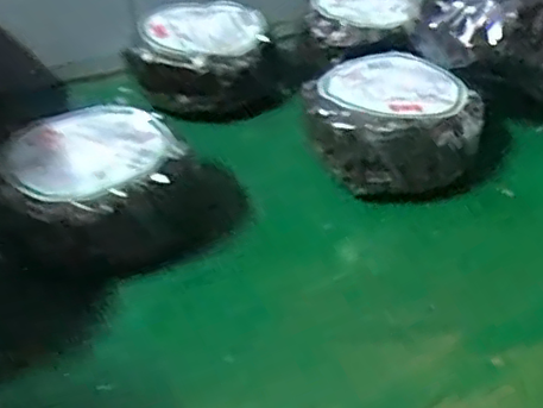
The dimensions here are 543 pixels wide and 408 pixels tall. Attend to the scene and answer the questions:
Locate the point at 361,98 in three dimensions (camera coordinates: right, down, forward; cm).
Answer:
(9.1, -10.7, 74.0)

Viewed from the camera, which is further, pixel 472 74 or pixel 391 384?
pixel 472 74

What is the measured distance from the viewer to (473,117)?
753mm

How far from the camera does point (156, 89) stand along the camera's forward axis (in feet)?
2.801

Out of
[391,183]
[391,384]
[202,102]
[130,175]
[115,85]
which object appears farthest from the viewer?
[115,85]

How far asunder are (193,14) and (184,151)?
278 millimetres

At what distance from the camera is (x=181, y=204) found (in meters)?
0.669

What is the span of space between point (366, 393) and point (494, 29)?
39.4 cm

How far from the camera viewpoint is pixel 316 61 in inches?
34.61

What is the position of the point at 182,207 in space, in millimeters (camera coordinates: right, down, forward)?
(-81, 3, 670)

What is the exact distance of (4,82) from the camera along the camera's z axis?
3.127 feet

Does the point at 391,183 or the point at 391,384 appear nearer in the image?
the point at 391,384

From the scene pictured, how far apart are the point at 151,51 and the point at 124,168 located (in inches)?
9.22

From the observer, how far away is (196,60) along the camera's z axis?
0.841 meters

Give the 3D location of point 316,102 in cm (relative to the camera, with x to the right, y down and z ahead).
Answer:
(4.7, -10.4, 75.7)

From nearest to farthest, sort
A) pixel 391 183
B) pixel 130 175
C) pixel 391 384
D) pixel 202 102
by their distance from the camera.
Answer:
1. pixel 391 384
2. pixel 130 175
3. pixel 391 183
4. pixel 202 102

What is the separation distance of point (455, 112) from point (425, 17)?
0.129 metres

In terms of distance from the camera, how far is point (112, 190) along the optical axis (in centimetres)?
63.7

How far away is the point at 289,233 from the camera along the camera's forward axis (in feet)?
2.400

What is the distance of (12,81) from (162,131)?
1.068ft

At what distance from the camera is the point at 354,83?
0.770 m

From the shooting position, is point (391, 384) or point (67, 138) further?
point (67, 138)

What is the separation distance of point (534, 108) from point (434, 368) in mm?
378
